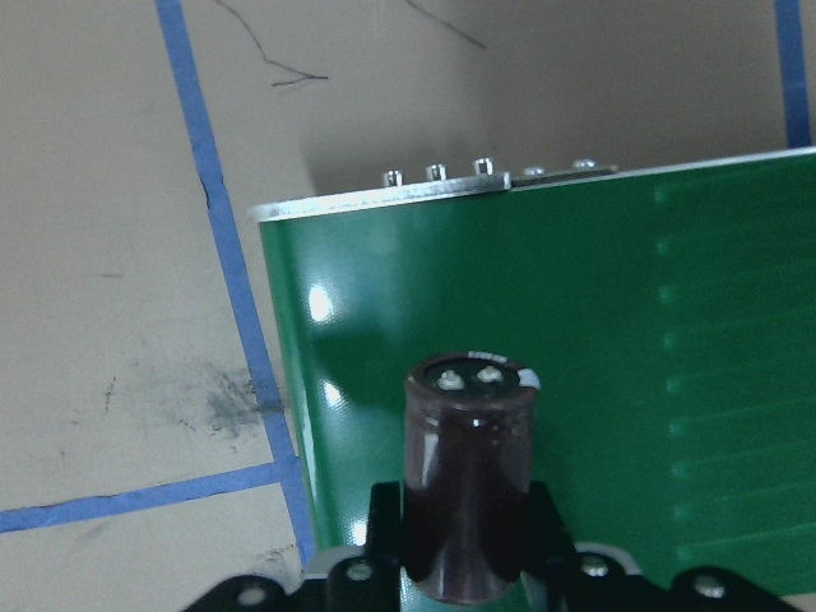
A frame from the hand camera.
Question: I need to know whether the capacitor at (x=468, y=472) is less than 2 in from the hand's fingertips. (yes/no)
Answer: yes

